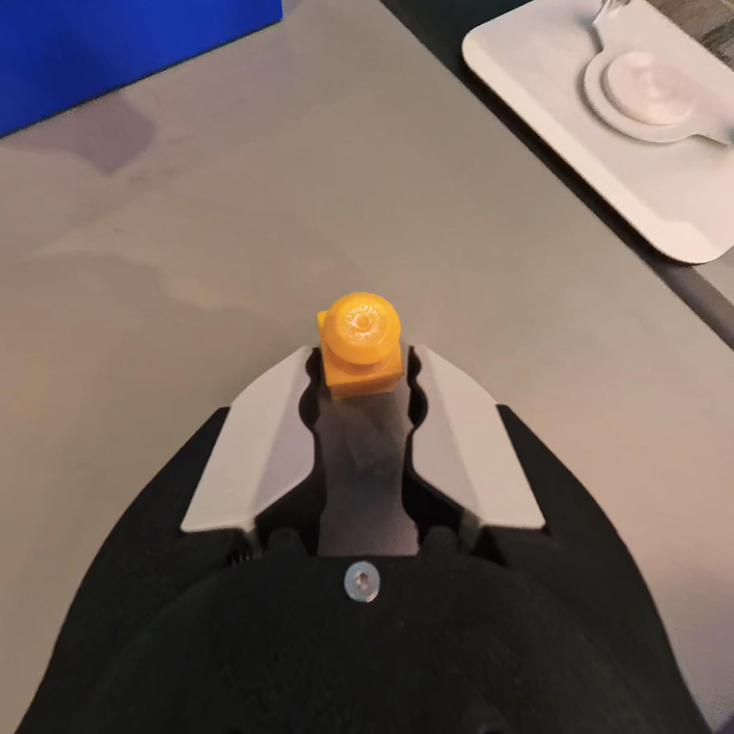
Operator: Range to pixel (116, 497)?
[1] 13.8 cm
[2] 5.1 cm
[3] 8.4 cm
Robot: [1] 13.8 cm
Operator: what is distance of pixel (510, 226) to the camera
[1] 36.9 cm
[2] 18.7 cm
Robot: [2] 18.7 cm
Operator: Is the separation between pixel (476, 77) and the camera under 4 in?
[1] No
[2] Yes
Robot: [1] No
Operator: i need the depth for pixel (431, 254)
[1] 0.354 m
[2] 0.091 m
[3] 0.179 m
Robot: [3] 0.179 m
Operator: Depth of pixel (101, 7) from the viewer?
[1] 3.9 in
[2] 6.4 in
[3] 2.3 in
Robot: [2] 6.4 in
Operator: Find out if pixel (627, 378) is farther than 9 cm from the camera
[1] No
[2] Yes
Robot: [2] Yes
